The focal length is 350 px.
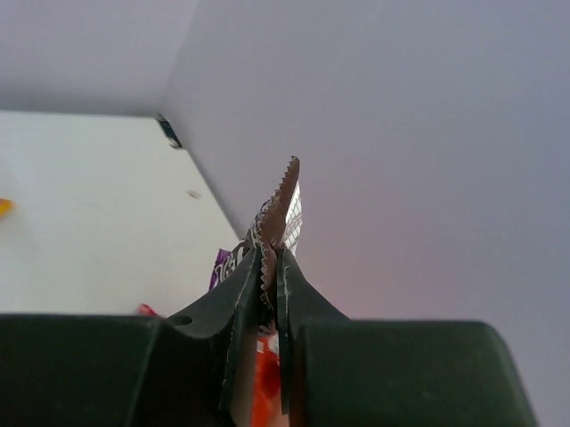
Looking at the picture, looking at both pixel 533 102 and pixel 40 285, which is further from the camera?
pixel 40 285

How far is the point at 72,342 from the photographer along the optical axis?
1.27 inches

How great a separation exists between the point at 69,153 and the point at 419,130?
690mm

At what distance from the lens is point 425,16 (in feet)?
1.641

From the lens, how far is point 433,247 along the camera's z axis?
1.788 ft

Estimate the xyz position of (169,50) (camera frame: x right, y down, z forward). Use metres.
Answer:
(-0.284, -0.415, 0.850)

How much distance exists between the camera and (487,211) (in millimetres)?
489

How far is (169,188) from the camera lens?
2.691 ft

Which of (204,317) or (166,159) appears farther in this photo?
(166,159)

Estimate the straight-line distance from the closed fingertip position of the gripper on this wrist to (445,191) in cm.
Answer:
45.1

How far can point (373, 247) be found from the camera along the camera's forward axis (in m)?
0.615

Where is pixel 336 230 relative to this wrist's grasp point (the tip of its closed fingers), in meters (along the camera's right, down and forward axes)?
(0.103, 0.006, 0.513)

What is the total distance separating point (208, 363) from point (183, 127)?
0.954 metres

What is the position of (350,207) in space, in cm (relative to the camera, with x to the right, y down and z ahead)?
(11.8, -2.0, 63.3)

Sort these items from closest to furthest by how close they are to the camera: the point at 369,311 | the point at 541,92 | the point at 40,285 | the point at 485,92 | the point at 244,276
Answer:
the point at 244,276 → the point at 541,92 → the point at 485,92 → the point at 40,285 → the point at 369,311

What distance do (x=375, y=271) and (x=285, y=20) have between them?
501 mm

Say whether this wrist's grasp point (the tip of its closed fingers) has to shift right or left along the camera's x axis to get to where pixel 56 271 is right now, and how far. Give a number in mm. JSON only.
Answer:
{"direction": "left", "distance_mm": 373}

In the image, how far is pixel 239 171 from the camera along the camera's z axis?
32.19 inches

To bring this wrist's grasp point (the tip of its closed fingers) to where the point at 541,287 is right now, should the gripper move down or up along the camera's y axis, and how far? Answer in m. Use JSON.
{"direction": "down", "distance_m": 0.076}

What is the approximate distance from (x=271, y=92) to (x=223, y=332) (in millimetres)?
702

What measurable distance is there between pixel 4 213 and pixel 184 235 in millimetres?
315

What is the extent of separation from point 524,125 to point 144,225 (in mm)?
674

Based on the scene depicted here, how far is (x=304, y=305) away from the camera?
86 millimetres

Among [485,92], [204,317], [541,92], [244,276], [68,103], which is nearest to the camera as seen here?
[204,317]

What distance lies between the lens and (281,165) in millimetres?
728

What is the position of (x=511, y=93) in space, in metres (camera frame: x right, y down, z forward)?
(0.295, -0.163, 0.450)

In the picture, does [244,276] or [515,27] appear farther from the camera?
[515,27]
